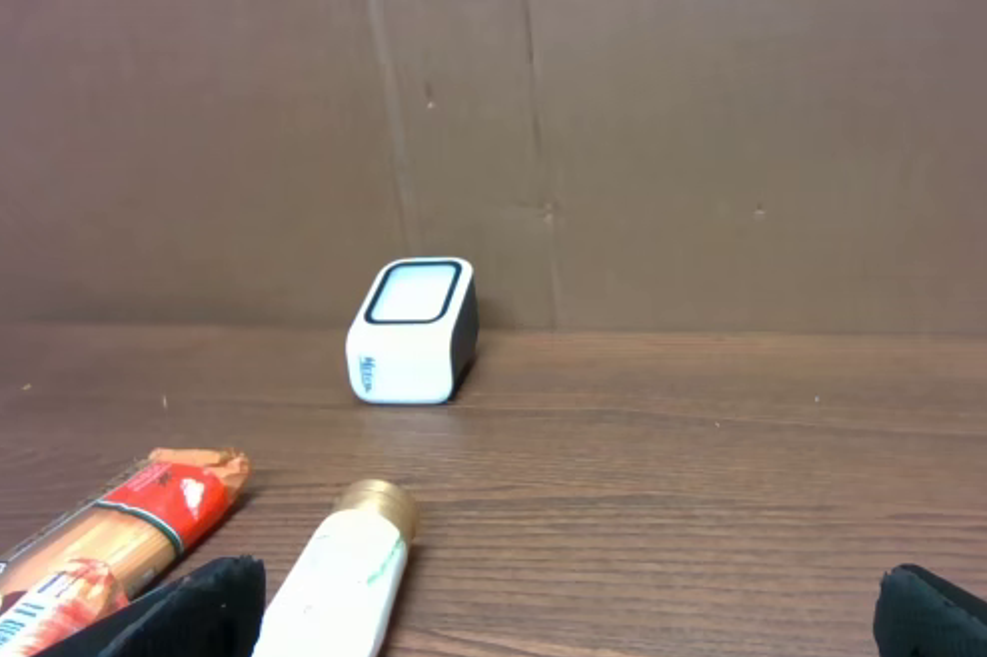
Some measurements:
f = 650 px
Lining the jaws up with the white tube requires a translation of 11.1 centimeters to the left and 15.8 centimeters down.
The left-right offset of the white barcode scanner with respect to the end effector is 13.0 centimeters to the left.
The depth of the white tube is 29.0 centimeters.
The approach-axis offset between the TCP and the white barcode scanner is 41.1 centimeters.
